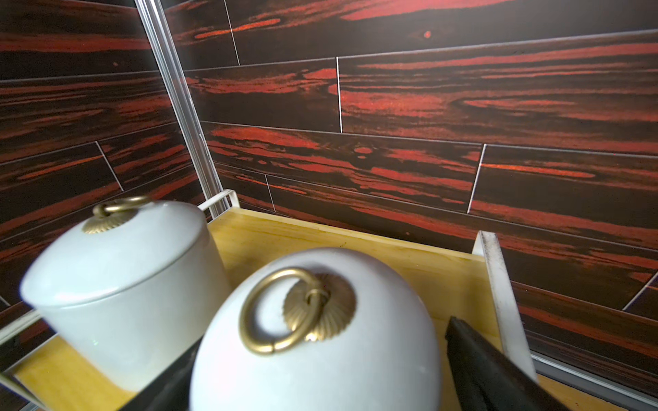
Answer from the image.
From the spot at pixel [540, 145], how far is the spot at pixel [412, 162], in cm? Roughly 15.9 cm
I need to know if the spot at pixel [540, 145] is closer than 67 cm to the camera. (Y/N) Y
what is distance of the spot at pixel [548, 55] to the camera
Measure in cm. Roughly 25.3 cm
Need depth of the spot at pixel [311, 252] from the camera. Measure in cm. Roughly 9.0 cm
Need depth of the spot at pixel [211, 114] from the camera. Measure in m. Roughly 0.562 m
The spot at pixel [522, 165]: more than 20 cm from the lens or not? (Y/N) Y
